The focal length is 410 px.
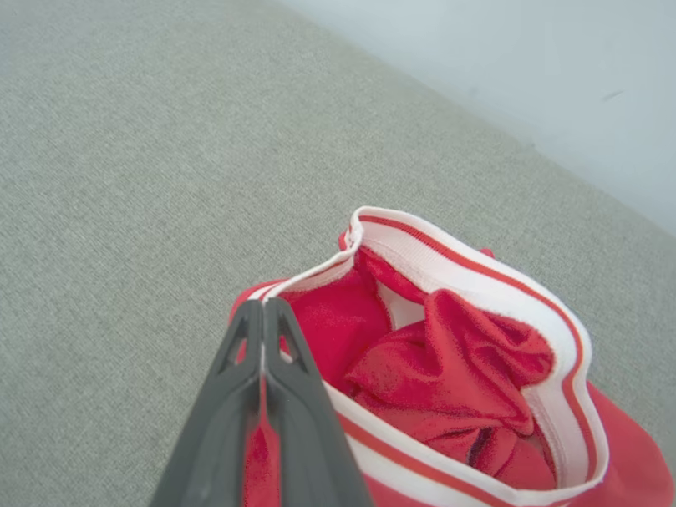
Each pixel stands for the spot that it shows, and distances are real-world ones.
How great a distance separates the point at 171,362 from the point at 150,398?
0.074 feet

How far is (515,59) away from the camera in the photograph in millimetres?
485

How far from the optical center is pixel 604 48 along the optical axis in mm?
436

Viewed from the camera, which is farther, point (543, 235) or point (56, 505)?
point (543, 235)

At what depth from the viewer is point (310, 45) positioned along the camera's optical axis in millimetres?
401

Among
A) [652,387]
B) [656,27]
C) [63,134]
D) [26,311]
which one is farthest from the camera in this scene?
[656,27]

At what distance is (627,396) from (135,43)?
44.7cm

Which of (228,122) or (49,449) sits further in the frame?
(228,122)

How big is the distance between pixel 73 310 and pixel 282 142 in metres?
0.185

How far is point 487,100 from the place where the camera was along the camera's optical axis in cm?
52.7

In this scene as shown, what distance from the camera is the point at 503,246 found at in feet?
0.975

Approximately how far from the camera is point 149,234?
0.253 m

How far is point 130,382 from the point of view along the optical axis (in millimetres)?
208

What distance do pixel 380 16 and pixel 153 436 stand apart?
53.7cm

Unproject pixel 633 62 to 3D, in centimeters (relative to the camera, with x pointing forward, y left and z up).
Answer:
(42.9, -27.2, 17.6)

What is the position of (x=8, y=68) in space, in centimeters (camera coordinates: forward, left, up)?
(31.5, 27.1, 15.5)

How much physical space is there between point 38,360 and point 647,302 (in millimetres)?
391

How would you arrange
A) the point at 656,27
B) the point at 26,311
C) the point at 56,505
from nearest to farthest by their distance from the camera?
1. the point at 56,505
2. the point at 26,311
3. the point at 656,27

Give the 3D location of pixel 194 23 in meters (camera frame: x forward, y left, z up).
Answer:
(0.383, 0.133, 0.212)

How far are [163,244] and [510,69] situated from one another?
0.427m

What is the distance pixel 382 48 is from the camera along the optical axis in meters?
0.563

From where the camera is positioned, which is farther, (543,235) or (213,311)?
(543,235)

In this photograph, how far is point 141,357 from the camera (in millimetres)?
215
